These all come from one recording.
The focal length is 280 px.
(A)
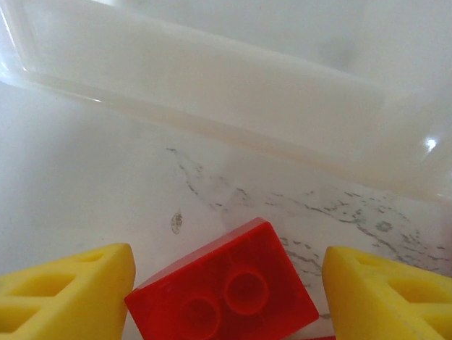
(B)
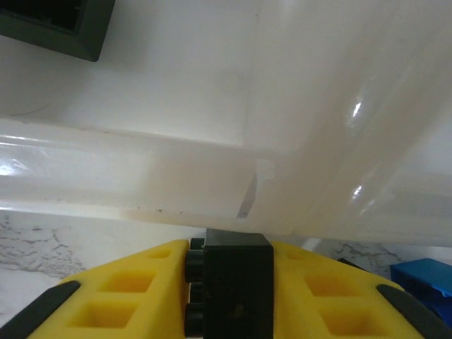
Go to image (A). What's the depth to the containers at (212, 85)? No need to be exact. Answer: 4 inches
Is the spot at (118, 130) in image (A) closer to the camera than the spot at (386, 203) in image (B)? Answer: No
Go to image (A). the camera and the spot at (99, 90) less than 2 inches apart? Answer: No
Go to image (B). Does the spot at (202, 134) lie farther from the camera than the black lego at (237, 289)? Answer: Yes
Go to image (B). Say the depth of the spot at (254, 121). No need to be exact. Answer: 4 inches
